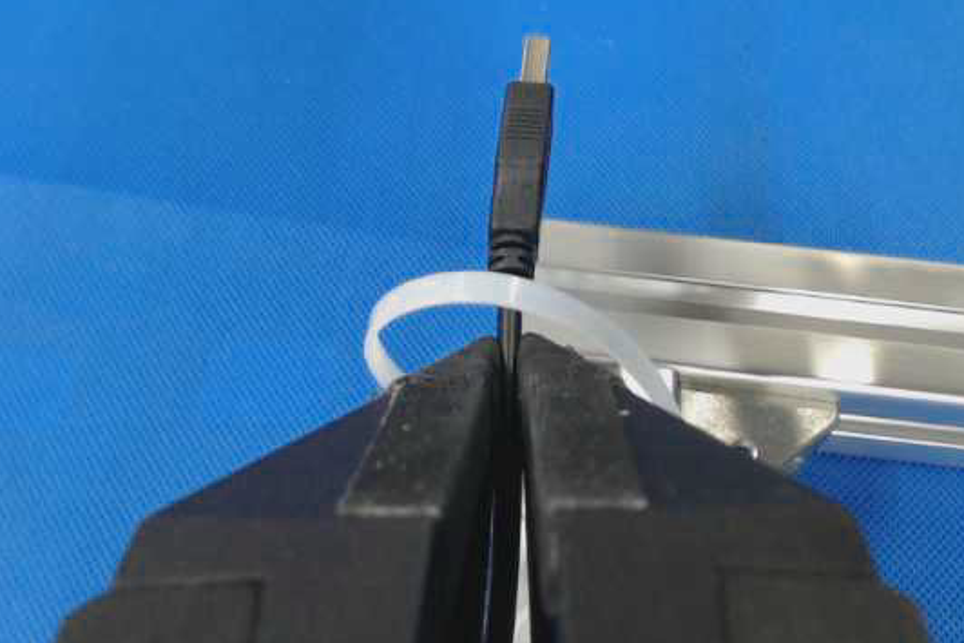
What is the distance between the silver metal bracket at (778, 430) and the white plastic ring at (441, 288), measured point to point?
8.3 cm
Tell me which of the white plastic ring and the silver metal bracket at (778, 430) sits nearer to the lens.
the white plastic ring
